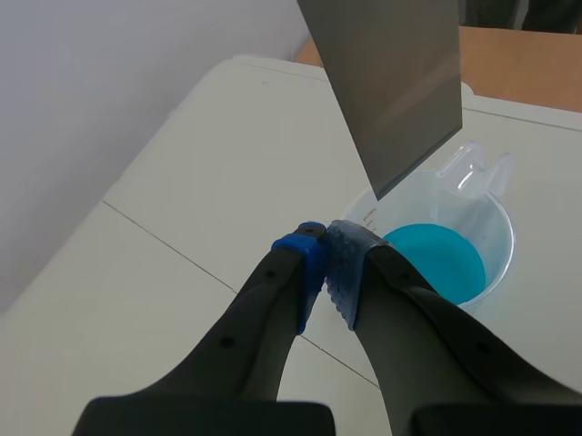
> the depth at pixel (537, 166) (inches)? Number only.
11.0
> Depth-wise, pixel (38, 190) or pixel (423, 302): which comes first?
pixel (423, 302)
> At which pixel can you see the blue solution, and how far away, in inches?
(436, 258), 10.1 inches
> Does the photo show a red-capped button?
no
